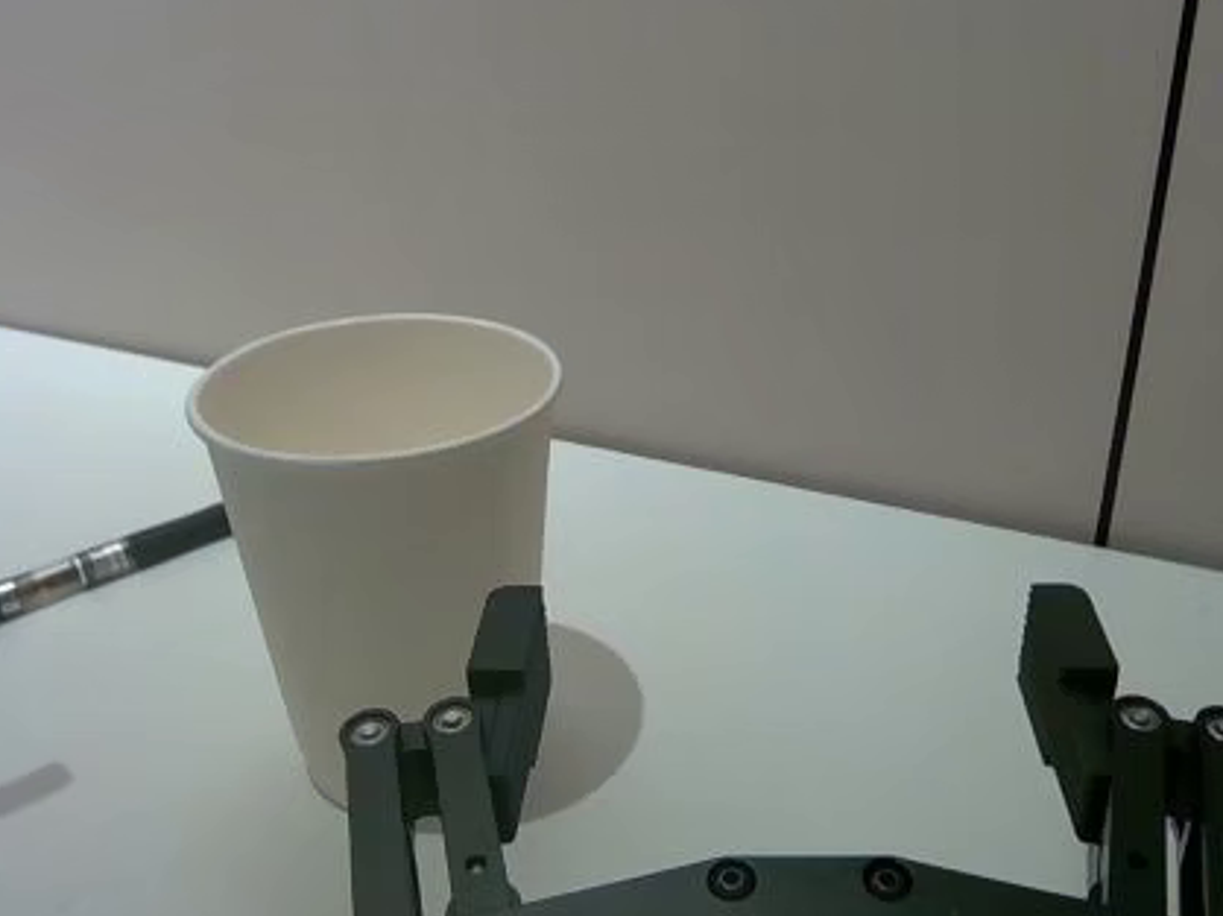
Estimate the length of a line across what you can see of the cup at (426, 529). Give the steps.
Physical size ≈ 7.3 cm
Opposite edges: (251, 588), (546, 490)
Size in pixels = √((546 − 251)² + (588 − 490)²) = 311 px
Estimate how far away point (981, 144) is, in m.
0.39
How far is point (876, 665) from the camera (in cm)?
36.1
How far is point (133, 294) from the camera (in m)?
0.57
